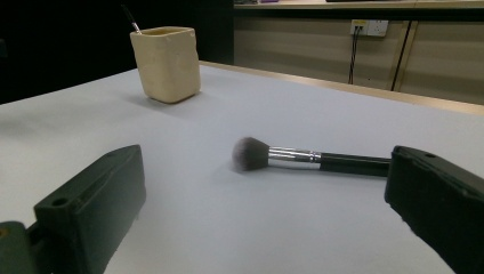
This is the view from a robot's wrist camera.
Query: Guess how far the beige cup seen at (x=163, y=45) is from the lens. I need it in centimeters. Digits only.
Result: 36
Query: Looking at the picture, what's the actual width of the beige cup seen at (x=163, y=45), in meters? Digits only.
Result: 0.10
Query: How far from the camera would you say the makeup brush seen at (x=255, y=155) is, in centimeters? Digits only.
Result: 24
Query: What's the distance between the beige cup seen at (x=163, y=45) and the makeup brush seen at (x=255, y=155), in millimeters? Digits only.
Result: 229
